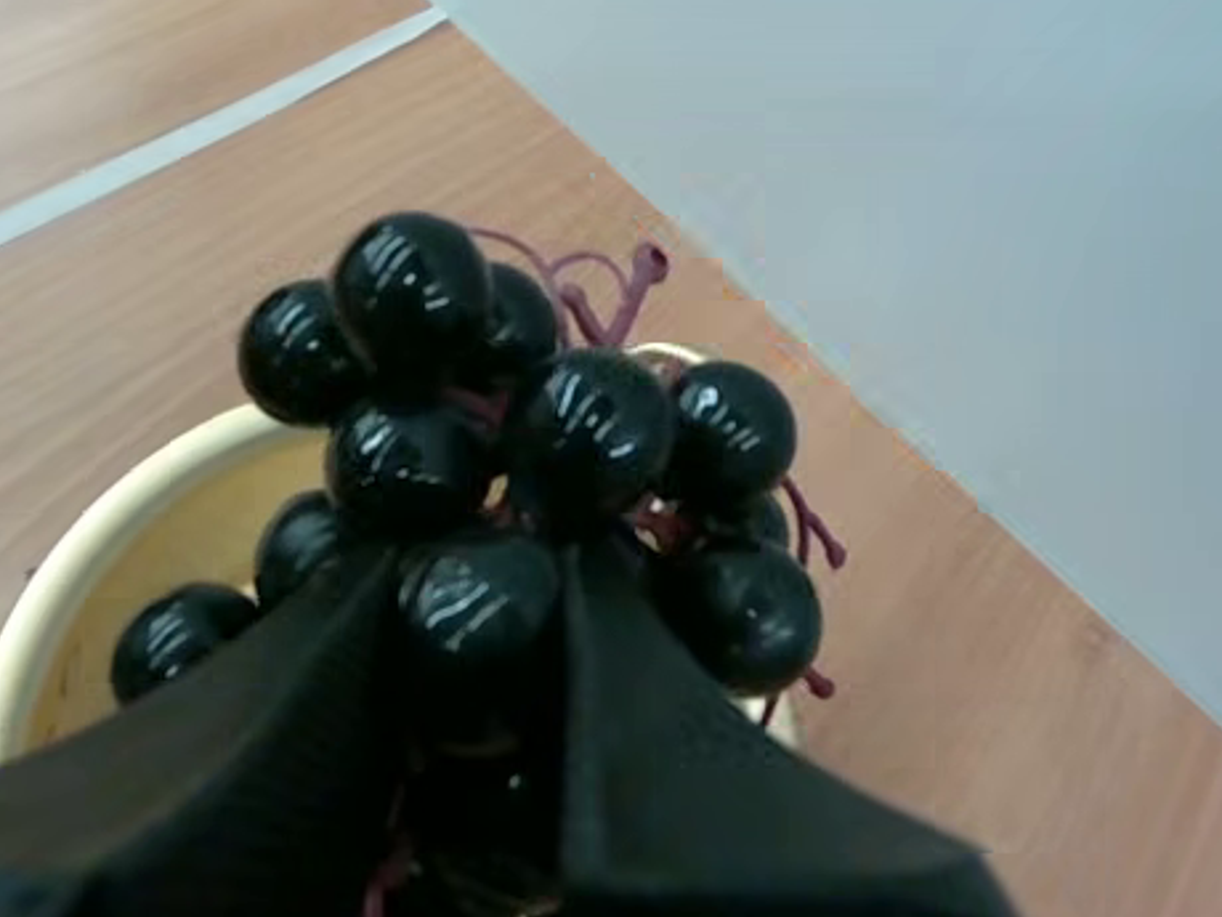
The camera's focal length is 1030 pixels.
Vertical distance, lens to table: 29.2 centimeters
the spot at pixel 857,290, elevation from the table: 3.9 centimeters
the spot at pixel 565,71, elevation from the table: 2.3 centimeters
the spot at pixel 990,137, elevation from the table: 11.9 centimeters
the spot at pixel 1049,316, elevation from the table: 8.4 centimeters
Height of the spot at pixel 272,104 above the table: 0.0 centimeters
